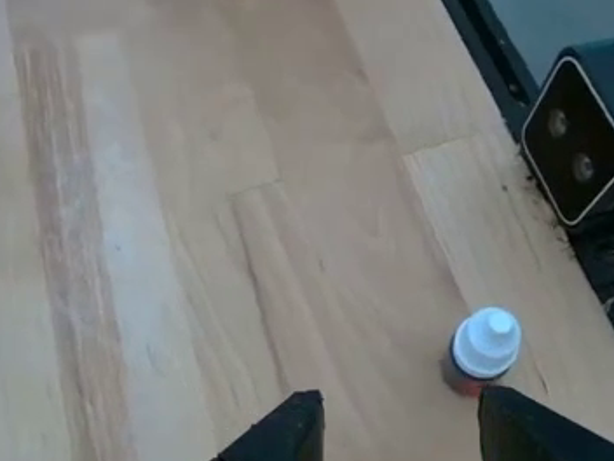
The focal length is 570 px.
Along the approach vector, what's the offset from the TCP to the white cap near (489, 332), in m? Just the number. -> 0.03
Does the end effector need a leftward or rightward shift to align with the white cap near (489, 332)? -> right
